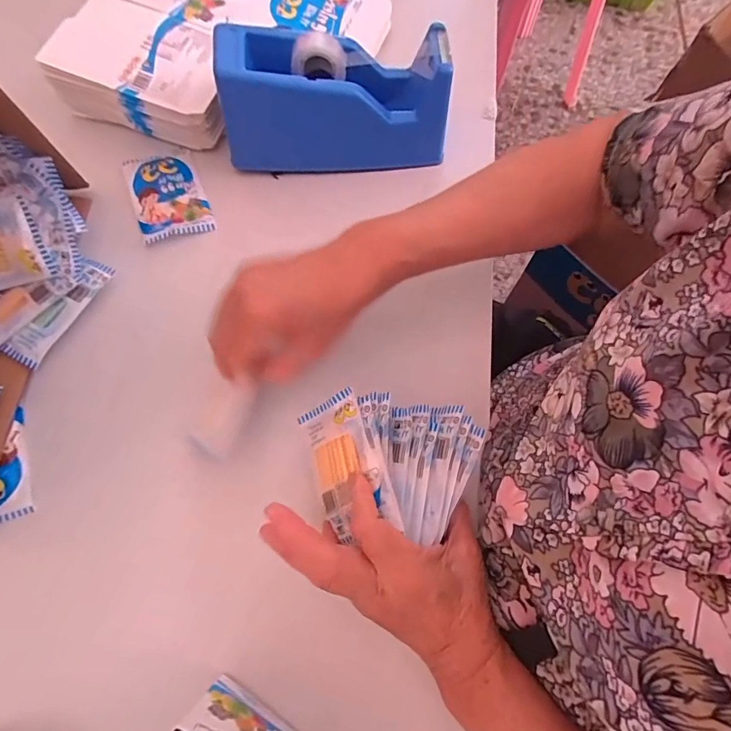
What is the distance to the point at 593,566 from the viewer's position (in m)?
0.219

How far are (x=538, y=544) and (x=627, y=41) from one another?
186.4 centimetres

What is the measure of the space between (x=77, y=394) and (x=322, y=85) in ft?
1.063

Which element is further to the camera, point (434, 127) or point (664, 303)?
point (434, 127)

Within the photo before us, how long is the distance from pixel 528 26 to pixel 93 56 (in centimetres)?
157.2

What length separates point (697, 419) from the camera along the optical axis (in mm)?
196

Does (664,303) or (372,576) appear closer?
(664,303)

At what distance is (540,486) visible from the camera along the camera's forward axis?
267mm

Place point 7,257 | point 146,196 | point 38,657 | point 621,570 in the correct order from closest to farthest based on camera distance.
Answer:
point 621,570 < point 38,657 < point 7,257 < point 146,196

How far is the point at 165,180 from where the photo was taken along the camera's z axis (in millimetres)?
438

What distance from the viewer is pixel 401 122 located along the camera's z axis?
408 millimetres

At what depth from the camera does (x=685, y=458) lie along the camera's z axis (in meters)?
0.194

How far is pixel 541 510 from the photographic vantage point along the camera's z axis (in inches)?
9.98

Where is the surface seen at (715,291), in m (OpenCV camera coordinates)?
(0.168, -0.035, 0.204)

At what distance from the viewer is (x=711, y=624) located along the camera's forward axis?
6.54 inches

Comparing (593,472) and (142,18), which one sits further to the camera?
(142,18)

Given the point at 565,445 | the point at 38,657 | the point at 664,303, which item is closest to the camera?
the point at 664,303

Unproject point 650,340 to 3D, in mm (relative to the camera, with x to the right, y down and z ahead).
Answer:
(149, -12, 223)

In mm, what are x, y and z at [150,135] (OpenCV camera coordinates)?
(-211, -227, 461)

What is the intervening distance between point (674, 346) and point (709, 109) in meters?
0.143

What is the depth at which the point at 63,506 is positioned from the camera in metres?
0.351

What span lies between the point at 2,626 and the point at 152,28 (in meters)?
0.522

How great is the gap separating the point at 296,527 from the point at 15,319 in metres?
0.302
